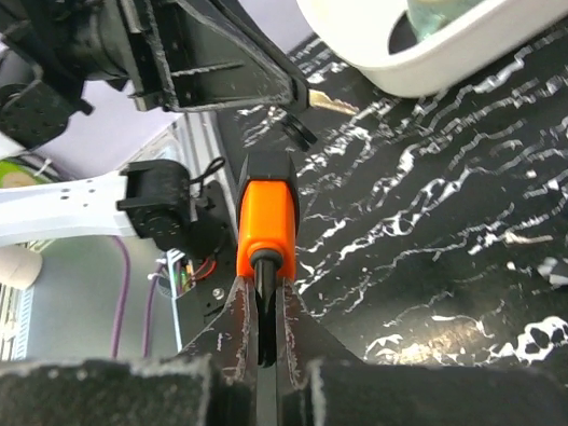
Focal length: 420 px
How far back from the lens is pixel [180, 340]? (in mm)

515 millimeters

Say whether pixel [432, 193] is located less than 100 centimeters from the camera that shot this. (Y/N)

Y

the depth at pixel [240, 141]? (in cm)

64.4 centimeters

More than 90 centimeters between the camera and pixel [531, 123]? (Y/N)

N

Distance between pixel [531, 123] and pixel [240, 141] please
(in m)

0.384 meters

